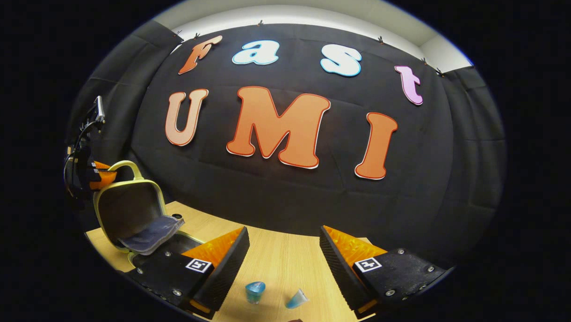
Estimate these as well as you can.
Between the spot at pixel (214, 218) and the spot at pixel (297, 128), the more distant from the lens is the spot at pixel (214, 218).
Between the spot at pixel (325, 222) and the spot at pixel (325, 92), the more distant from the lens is the spot at pixel (325, 222).
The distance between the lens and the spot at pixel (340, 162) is 53 cm.
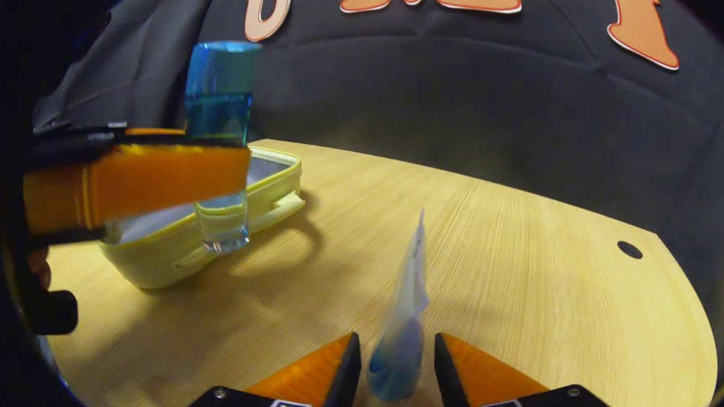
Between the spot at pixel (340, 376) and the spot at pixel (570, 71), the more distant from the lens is the spot at pixel (570, 71).
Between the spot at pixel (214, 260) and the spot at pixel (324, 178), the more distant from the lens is the spot at pixel (324, 178).
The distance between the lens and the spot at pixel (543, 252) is 27 cm.
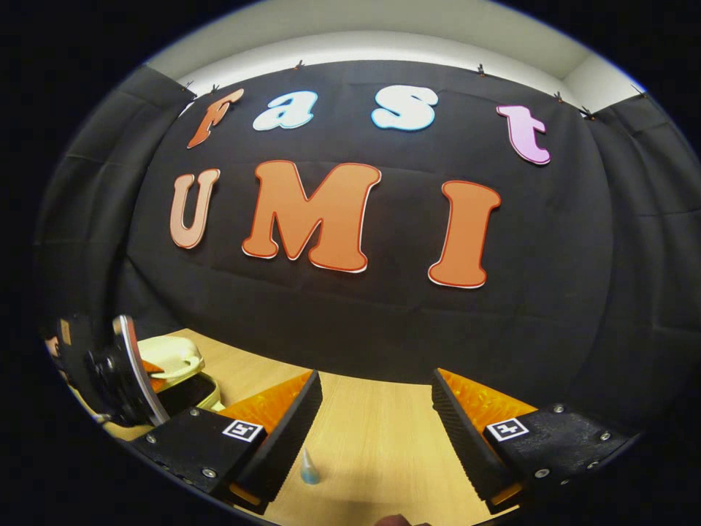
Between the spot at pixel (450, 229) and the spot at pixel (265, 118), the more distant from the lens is the spot at pixel (265, 118).
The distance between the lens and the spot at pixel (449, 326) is 55 cm.
